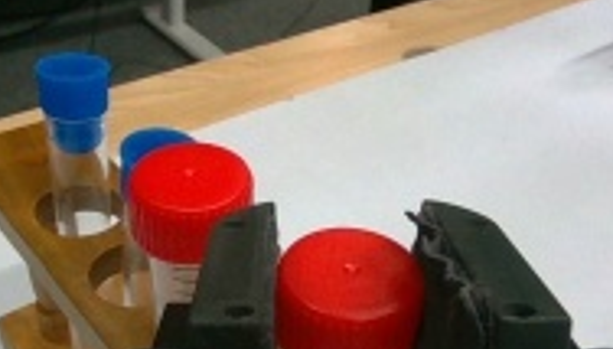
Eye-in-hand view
<question>What's farther from the viewpoint: the point at (588, 66) or the point at (119, 233)?</question>
<answer>the point at (588, 66)</answer>
<question>How far is the point at (194, 190) from where the picture was taken? [centimeters] No need to be exact.</question>
<answer>around 11 cm</answer>
<question>Which has more distance from the camera: the point at (376, 4) or the point at (171, 76)?</question>
<answer>the point at (376, 4)</answer>
<question>distance from camera to the point at (285, 291)? [centimeters] No need to be exact.</question>
<answer>around 9 cm</answer>
<question>Compute the depth of the point at (259, 115) in camera coordinates. [centimeters] No need to be exact.</question>
<answer>around 40 cm</answer>
